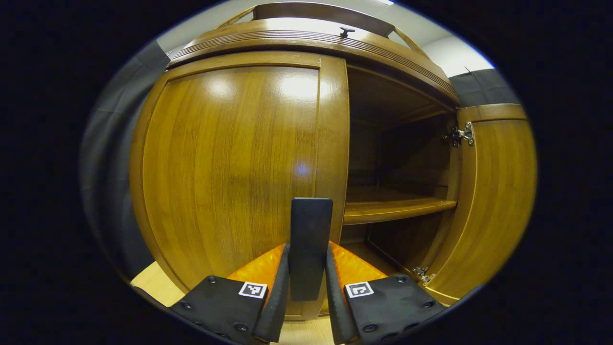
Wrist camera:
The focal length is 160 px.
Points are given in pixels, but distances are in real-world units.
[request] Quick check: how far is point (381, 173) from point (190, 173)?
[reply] roughly 539 mm
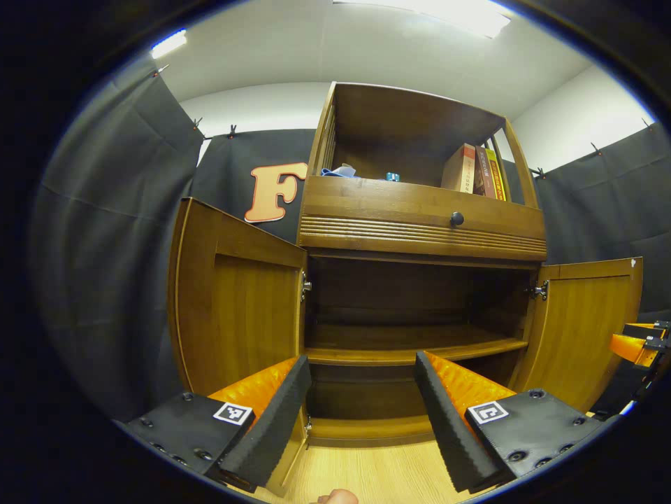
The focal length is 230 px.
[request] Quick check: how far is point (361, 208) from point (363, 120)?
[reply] roughly 563 mm
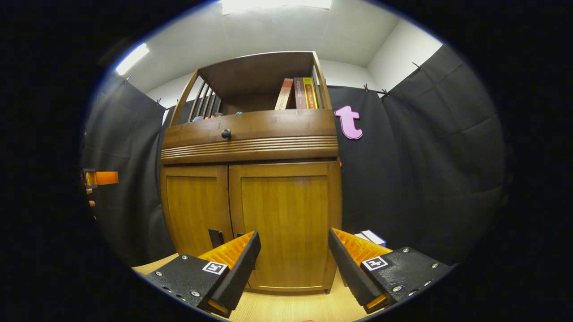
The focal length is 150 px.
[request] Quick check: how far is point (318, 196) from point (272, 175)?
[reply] roughly 129 mm
